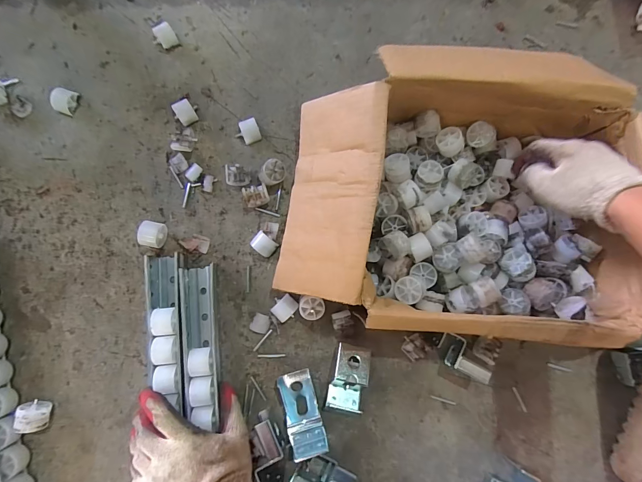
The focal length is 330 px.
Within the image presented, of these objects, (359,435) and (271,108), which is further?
(271,108)

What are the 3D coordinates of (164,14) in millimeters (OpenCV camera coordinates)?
(-247, -357, 512)

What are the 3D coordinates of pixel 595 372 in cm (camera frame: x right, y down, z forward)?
(40.6, 19.4, 48.3)

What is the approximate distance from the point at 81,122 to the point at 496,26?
0.686m

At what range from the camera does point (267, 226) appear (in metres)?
0.476

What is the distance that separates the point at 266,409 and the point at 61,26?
25.24 inches

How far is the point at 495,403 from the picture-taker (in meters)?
0.469

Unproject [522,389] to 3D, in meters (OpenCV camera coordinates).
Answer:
(0.292, 0.215, 0.471)

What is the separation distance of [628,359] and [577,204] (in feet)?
0.903

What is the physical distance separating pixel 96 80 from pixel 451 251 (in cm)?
56.8

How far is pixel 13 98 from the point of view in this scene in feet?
1.532

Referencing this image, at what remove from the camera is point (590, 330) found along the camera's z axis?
36.5 cm

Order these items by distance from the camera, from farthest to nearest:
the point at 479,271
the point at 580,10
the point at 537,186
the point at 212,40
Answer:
the point at 580,10 → the point at 212,40 → the point at 479,271 → the point at 537,186

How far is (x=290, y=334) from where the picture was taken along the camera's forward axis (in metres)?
0.460

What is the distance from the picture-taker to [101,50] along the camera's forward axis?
0.495 metres

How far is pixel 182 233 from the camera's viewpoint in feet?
1.538

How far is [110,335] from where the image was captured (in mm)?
446

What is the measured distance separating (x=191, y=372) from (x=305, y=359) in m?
0.150

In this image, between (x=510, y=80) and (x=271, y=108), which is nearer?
(x=510, y=80)

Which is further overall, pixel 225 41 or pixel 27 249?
pixel 225 41

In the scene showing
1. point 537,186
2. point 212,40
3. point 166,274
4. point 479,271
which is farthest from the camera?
point 212,40

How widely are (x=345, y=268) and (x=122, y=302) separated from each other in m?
0.320

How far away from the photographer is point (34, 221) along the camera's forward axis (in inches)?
17.93
